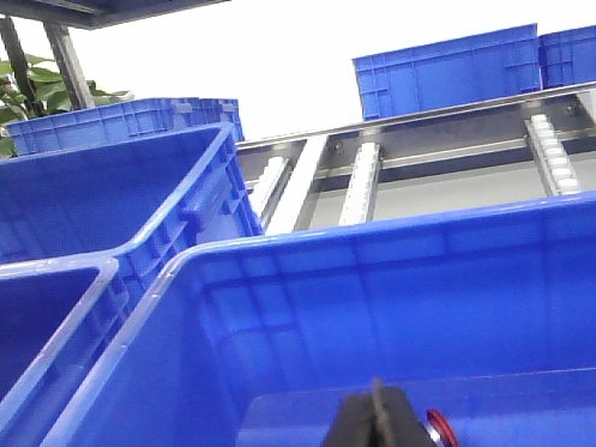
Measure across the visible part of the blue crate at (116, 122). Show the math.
Actual span: about 71.9 cm
Edge pixels: (9, 132), (237, 116)
Span in the image = sqrt((237 - 9)^2 + (132 - 116)^2) = 229 px
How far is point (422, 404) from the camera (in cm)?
50.0
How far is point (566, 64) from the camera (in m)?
1.683
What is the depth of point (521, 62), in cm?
138.0
